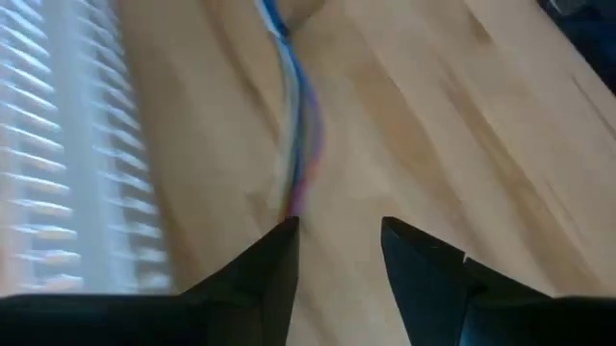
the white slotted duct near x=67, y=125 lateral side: left
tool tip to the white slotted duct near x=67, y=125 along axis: 100 millimetres
